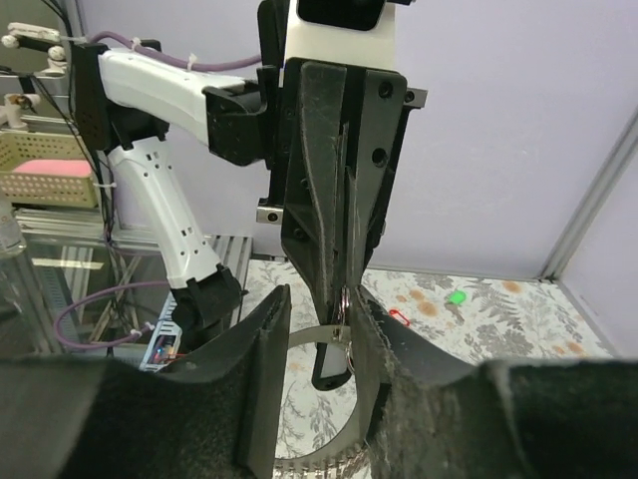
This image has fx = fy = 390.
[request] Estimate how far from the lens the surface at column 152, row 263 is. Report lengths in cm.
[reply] Close to 77.4 cm.
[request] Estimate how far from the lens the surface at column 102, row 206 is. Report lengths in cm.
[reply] Close to 79.2 cm.
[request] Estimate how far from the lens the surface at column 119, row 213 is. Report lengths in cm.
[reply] Close to 82.6 cm.
